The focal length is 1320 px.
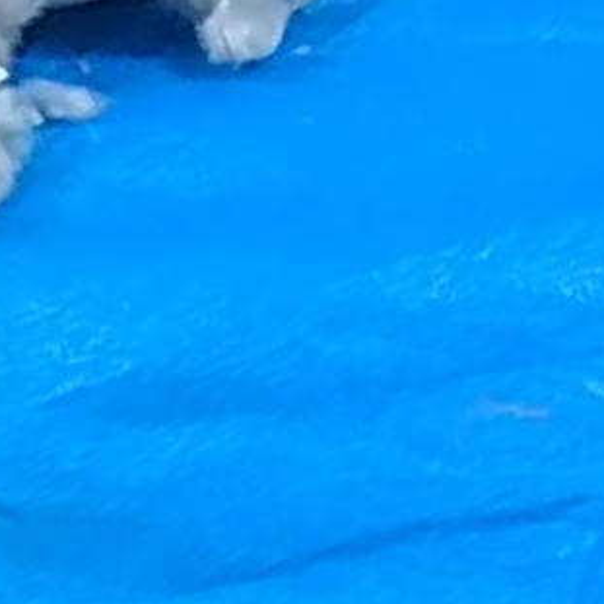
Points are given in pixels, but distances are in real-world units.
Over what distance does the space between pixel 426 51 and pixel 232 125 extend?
0.088 metres

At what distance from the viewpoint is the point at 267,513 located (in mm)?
401

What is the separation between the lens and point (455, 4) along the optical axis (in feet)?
1.693

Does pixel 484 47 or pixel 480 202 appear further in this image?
pixel 484 47

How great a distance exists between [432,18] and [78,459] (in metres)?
0.226

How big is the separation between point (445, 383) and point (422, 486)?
0.033 metres

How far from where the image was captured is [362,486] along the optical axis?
0.396m

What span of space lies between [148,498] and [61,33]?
188 millimetres

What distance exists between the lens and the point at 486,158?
422 mm

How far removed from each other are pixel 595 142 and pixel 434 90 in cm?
6.8

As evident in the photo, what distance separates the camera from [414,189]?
1.363 ft

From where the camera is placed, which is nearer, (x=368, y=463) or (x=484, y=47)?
(x=368, y=463)

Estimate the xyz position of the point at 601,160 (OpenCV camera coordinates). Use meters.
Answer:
(0.096, -0.045, 0.416)

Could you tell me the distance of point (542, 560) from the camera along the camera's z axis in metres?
0.394

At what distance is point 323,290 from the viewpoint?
15.21 inches

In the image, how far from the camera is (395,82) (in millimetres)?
473

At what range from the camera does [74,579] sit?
0.408m

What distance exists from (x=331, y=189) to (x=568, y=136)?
8.1cm

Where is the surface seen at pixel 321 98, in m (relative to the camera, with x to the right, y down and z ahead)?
(0.007, -0.072, 0.466)

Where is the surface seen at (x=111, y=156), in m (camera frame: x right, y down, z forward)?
(-0.062, -0.048, 0.442)
